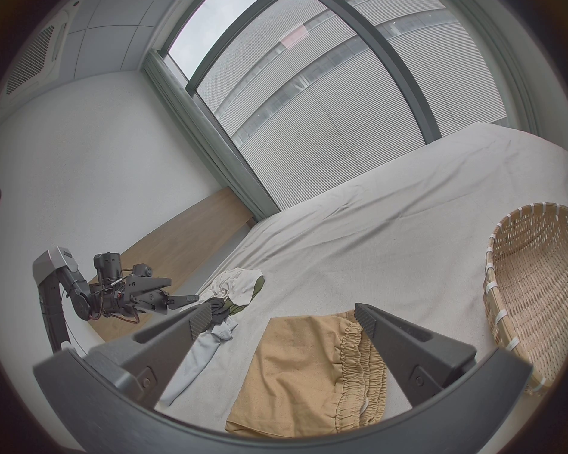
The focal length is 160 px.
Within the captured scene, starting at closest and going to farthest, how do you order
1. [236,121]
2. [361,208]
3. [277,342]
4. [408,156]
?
[277,342] < [361,208] < [408,156] < [236,121]

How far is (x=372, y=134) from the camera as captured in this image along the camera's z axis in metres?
0.88

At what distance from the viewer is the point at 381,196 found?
0.54 metres

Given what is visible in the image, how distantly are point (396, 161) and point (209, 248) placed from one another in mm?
1372

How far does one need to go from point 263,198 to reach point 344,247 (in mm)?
1069

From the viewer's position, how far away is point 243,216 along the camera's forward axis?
56.49 inches

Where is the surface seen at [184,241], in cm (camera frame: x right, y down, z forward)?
(-69.3, 9.8, 96.9)

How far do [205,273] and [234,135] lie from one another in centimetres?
122.6

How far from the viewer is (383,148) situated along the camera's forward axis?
35.25 inches

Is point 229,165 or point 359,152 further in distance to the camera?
point 229,165

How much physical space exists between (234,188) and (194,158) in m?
0.53

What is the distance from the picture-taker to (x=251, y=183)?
1334mm

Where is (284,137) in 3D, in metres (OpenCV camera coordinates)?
(0.004, -0.714, 1.138)

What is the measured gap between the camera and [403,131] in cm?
78.2

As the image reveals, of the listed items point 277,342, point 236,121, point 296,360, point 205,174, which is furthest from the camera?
point 205,174

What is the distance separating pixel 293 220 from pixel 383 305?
0.76 metres

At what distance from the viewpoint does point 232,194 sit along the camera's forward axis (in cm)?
143.8

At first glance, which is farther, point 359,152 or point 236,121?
point 236,121

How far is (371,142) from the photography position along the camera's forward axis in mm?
910

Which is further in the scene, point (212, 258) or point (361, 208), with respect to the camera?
point (212, 258)

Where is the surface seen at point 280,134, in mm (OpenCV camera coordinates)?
(-30, -742, 1138)

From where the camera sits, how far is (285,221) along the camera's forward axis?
40.02 inches

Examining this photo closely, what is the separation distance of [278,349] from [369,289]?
21.0 centimetres
